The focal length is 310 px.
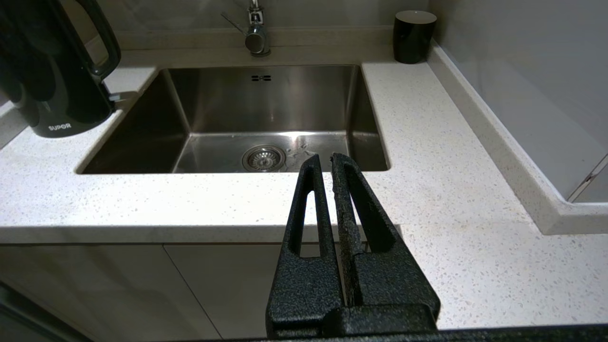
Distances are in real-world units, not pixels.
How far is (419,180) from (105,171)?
1.761 ft

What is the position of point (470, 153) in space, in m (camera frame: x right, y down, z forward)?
(0.267, -0.031, 0.492)

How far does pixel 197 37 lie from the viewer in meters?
0.804

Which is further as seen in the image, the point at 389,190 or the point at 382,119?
the point at 382,119

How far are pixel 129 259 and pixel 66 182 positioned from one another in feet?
0.495

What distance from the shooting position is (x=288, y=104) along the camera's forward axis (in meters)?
0.827

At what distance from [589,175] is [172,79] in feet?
2.717

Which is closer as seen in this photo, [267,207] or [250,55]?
[267,207]

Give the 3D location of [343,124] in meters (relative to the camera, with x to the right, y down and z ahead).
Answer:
(0.107, -0.136, 0.864)

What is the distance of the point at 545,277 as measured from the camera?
1.113 feet

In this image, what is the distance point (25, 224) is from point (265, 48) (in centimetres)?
56.5

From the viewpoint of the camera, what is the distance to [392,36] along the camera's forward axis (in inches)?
31.21

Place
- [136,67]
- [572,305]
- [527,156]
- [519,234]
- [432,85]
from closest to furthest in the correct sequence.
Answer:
[572,305] → [519,234] → [527,156] → [432,85] → [136,67]

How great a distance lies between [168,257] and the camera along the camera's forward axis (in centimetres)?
48.3

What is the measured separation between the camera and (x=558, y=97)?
0.370m

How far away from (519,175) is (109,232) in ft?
1.866

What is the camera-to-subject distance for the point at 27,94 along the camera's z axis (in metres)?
0.494

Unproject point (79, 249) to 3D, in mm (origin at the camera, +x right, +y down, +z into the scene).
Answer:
(-348, 118, 469)

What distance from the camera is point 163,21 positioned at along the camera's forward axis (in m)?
0.782

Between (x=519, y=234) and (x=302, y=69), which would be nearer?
(x=519, y=234)

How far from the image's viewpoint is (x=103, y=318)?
0.665 m

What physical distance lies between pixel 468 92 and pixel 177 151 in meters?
0.696

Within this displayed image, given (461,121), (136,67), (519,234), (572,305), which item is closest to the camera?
(572,305)
